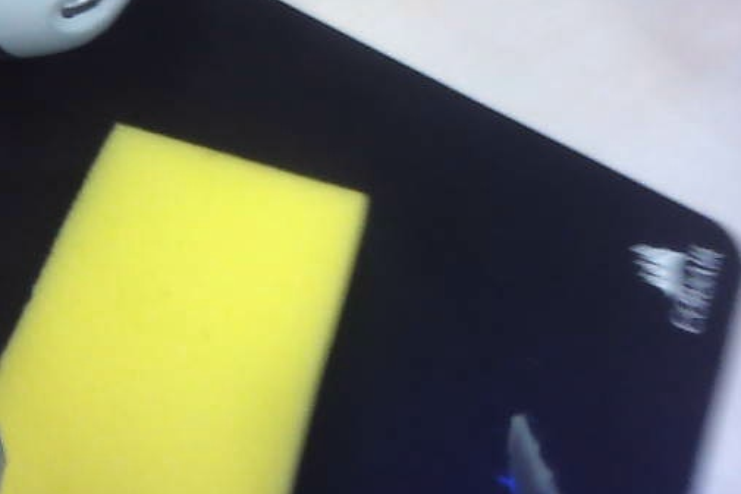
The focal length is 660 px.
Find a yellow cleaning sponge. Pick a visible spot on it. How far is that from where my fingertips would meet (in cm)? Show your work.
Where the fingertips would meet: at (250, 426), depth ≈ 9.5 cm
Yellow cleaning sponge: at (151, 386), depth ≈ 14.0 cm
Ahead = object depth − fingertip depth = 14.0 − 9.5 = 4.5 cm
Right of the fingertips ≈ -2.5 cm
Down from the fingertips ≈ 0.9 cm
Total distance = √(ahead² + right² + down²) = √(4.5² + (-2.5)² + 0.9²) = 5.2 cm
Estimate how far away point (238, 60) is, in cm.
22.3
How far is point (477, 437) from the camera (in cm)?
17.1
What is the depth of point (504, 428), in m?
0.173
